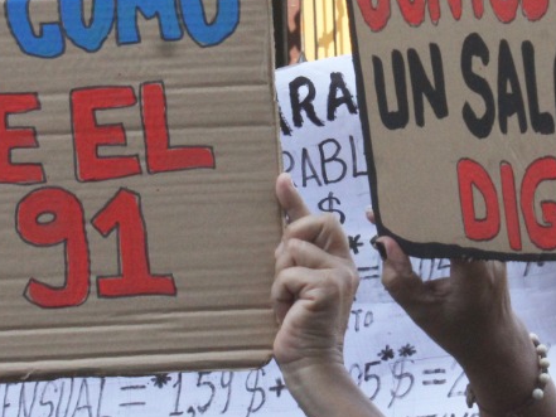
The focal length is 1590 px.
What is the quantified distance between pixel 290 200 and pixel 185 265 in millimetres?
149

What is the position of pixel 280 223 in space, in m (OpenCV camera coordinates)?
(0.00, 0.02, 1.94)

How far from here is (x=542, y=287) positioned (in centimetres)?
273

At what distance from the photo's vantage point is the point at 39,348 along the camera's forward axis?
1.92 metres

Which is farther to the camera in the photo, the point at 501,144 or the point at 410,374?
the point at 410,374

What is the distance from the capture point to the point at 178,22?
1.95 meters

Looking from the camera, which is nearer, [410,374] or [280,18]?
[410,374]

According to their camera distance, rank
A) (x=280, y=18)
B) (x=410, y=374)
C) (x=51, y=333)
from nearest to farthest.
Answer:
(x=51, y=333) → (x=410, y=374) → (x=280, y=18)

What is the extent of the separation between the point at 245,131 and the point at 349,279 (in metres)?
0.23

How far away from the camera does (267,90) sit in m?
1.96

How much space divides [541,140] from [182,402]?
1204mm

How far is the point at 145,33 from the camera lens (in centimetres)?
194

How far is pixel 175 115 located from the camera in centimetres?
195

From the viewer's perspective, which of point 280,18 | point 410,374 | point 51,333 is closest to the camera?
point 51,333

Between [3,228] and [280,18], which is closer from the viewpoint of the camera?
[3,228]

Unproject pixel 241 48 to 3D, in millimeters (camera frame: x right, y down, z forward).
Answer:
(-45, -197, 1951)

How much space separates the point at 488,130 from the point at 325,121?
0.99 metres

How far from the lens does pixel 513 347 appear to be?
2004mm

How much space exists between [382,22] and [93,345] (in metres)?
0.60

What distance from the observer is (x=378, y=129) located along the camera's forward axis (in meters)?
2.18

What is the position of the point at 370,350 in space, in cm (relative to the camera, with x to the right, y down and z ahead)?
(17, 26, 290)

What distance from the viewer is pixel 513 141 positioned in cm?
201

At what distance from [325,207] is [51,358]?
1123mm
